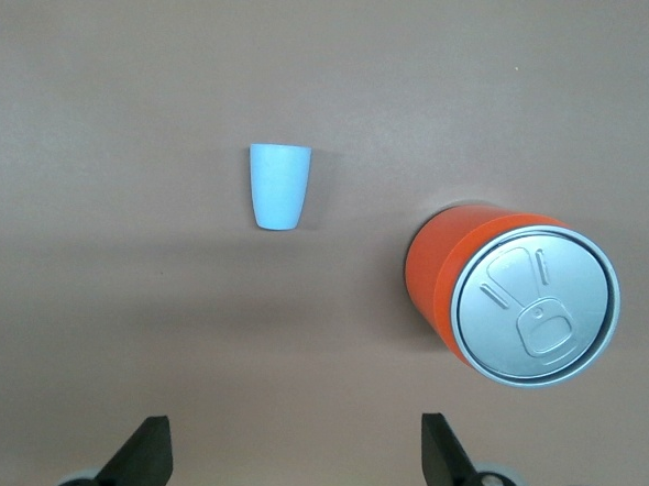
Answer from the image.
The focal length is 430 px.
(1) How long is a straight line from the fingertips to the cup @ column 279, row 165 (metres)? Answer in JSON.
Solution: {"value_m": 0.401}
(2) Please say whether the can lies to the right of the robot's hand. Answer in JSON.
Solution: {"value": true}
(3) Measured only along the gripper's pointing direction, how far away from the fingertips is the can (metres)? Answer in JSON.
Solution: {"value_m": 0.244}
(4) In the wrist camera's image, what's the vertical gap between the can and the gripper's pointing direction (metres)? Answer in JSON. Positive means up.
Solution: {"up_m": 0.004}
